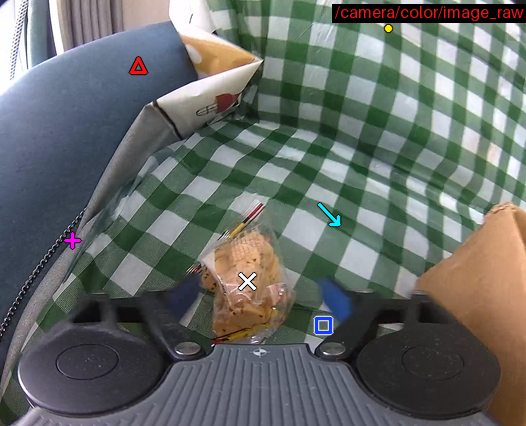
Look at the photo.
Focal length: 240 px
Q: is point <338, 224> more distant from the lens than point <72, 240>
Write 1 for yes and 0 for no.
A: 1
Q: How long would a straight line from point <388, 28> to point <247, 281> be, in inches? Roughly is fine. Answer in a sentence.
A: The direct distance between point <388, 28> and point <247, 281> works out to 14 inches.
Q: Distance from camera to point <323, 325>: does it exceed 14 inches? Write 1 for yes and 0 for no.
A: 0
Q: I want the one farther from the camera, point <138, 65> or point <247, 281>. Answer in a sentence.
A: As for point <138, 65> and point <247, 281>, the farther away is point <138, 65>.
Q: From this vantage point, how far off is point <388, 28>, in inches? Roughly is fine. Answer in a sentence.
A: From the lens, point <388, 28> is about 9 inches away.
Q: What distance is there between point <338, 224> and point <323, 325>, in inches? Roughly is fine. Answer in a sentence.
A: Point <338, 224> and point <323, 325> are 4 inches apart.
